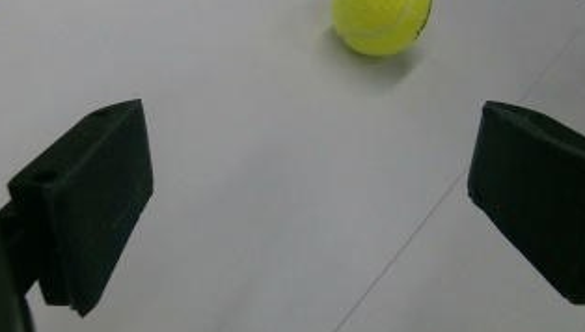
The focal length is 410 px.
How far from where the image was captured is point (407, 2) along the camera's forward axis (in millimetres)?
245

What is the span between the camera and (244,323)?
0.18 m

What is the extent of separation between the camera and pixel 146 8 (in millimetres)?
280

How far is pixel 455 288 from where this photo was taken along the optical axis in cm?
20.8

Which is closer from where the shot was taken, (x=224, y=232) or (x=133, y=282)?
(x=133, y=282)

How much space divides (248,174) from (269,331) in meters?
0.08

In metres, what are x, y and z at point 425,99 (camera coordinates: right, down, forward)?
(0.091, -0.045, 0.278)

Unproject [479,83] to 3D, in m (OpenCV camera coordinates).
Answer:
(0.137, -0.061, 0.297)

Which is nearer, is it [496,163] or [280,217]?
[496,163]

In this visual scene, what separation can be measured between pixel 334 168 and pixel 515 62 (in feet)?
0.63

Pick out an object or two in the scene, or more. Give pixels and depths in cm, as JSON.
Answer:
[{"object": "loose tennis ball", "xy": [382, 0], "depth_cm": 24.4}]

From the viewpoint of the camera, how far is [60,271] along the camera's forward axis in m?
0.07

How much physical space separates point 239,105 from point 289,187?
63 millimetres

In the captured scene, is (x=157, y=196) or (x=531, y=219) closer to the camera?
(x=531, y=219)

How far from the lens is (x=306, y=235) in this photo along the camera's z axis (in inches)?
8.19

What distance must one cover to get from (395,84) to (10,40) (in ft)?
0.82

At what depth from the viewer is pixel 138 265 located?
0.18 meters

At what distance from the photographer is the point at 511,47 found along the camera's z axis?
12.92 inches
